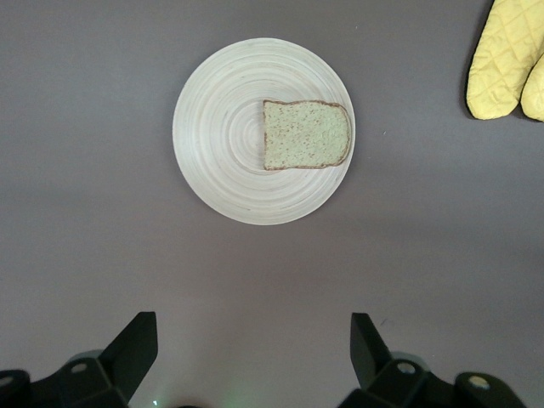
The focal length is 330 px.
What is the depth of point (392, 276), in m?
0.65
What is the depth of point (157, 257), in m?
0.64
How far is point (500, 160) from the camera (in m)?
0.59
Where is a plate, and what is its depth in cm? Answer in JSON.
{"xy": [218, 131], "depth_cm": 56.2}
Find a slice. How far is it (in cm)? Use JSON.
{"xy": [307, 132], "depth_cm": 54.4}
